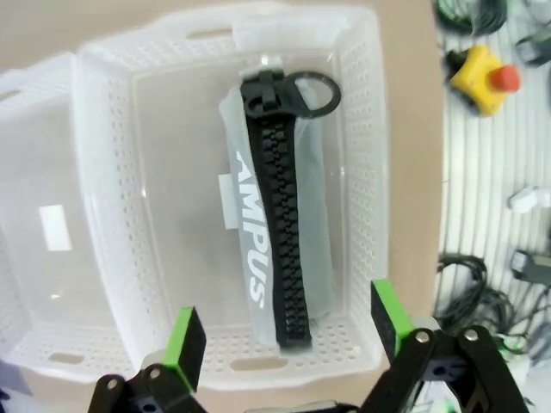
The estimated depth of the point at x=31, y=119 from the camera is 0.246 m.
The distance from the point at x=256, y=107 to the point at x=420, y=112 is 0.173 m.
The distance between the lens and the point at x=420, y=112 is 0.264 m.
